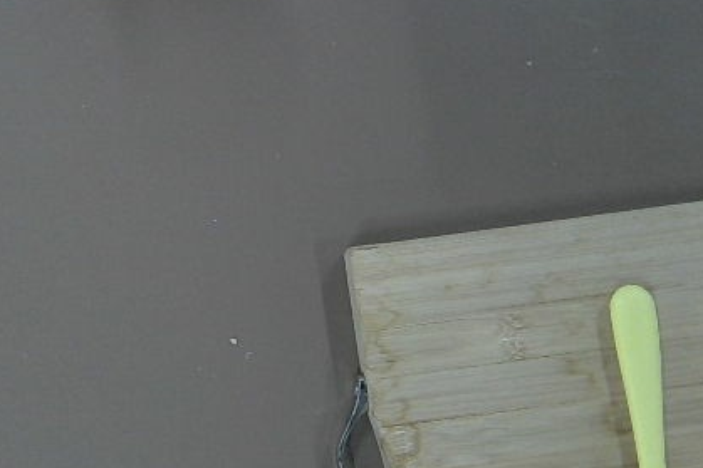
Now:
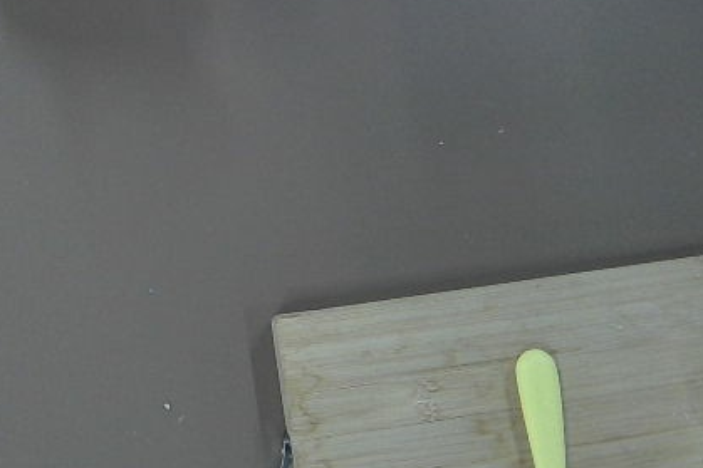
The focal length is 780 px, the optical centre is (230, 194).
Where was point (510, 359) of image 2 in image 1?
[604, 296]
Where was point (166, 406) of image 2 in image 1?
[233, 342]
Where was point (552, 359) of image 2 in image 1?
[650, 296]
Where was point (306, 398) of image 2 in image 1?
[382, 334]
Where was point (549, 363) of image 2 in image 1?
[646, 299]
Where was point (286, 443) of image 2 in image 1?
[360, 381]
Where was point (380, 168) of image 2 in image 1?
[462, 91]
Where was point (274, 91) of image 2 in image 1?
[347, 7]
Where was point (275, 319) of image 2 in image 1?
[350, 251]
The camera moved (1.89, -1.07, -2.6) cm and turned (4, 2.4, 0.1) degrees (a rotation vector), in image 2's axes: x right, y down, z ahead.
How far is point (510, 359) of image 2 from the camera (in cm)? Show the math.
In image 1: (604, 296)
Lens distortion: small
Corrected for the turn = (604, 296) rotated by (-4, -2.4, -0.1) degrees = (569, 349)
Parallax in x = 569 - 510 = 59 px
Pixels from centre = 569 - 230 = 339 px
Depth = (focal length * move right - pixels from centre * move ahead) / parallax = (780 * 1.89 - 339 * (-2.6)) / 59 = (1474.2 - (-881.4)) / 59 = 2355.6 / 59 = 39.9 cm
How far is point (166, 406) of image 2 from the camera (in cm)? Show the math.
In image 1: (233, 342)
Lens distortion: small
Corrected for the turn = (233, 342) rotated by (-4, -2.4, -0.1) degrees = (200, 399)
Parallax in x = 200 - 166 = 34 px
Pixels from centre = 200 - 230 = -30 px
Depth = (focal length * move right - pixels from centre * move ahead) / parallax = (780 * 1.89 - (-30) * (-2.6)) / 34 = (1474.2 - 78) / 34 = 1396.2 / 34 = 41.1 cm
